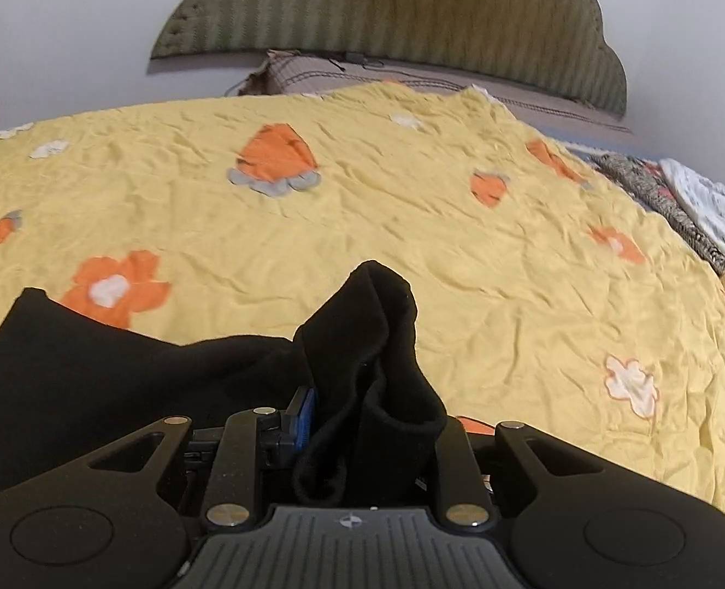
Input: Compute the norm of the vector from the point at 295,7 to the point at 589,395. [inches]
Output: The point at 589,395 lies at a distance from the point at 295,7 of about 51.8 inches.
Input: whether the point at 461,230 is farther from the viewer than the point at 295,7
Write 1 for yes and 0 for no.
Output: 0
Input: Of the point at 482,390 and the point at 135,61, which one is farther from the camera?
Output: Comparing the point at 135,61 with the point at 482,390, the object at greater depth is the point at 135,61.
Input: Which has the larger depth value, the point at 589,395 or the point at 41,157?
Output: When the point at 589,395 and the point at 41,157 are compared by camera distance, the farther is the point at 41,157.
